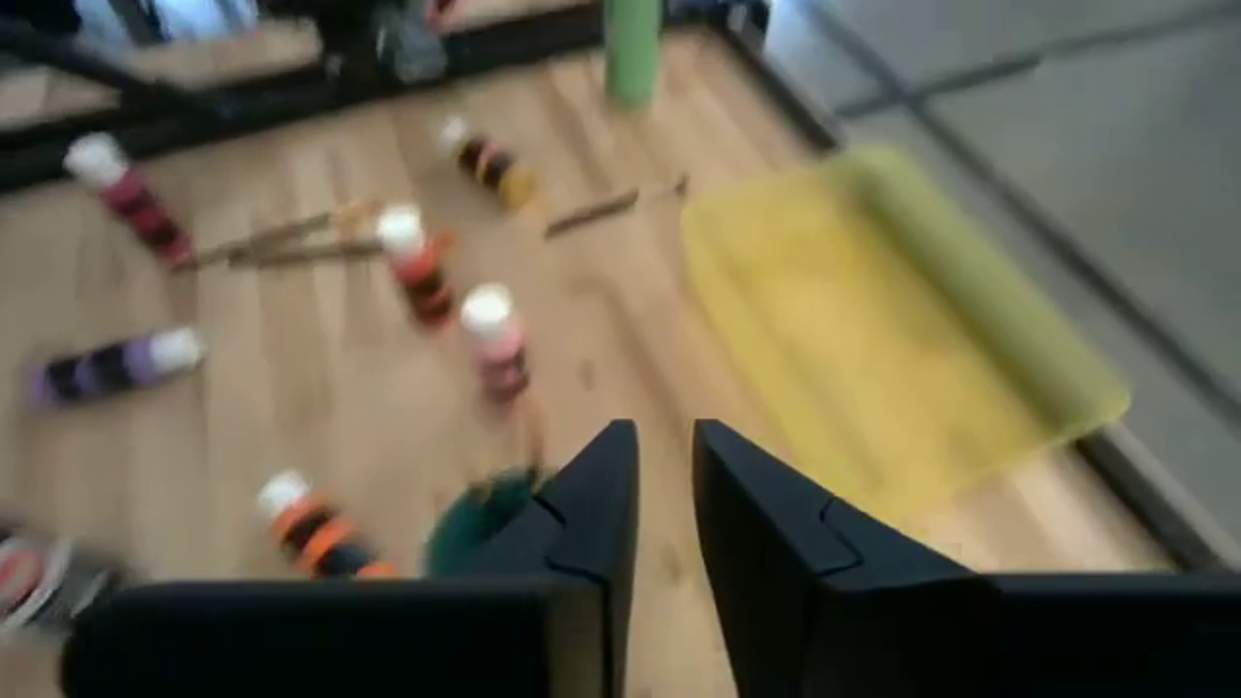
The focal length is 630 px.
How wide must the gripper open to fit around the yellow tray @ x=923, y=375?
About 19.6 cm, judging by the image.
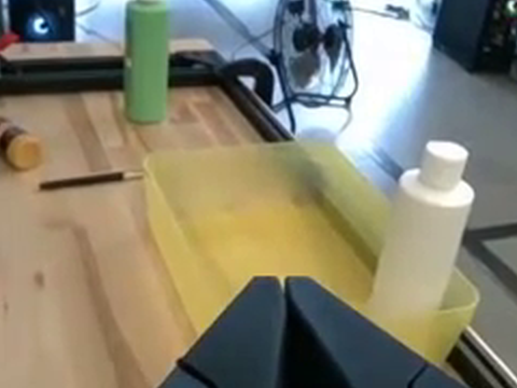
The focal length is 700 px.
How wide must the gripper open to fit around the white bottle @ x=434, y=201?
About 4.7 cm, judging by the image.
